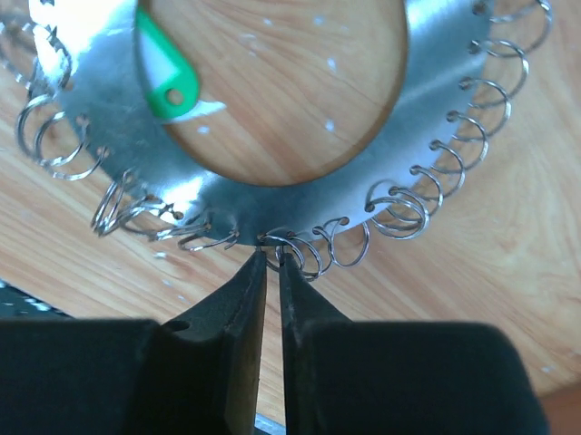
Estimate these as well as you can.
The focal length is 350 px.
The surface at (522,43) is at a depth of 12 cm.
A string stretched from the surface at (522,43) to the surface at (250,234) would measure 12 cm.
The surface at (121,58) is at a depth of 11 cm.
The surface at (296,162) lies at roughly 14 cm from the camera.
The straight-line distance between the surface at (383,196) and the surface at (331,128) is 4 cm.
The surface at (566,79) appears at a camera distance of 13 cm.
The Euclidean distance from the surface at (121,58) to the surface at (566,79) measures 16 cm.
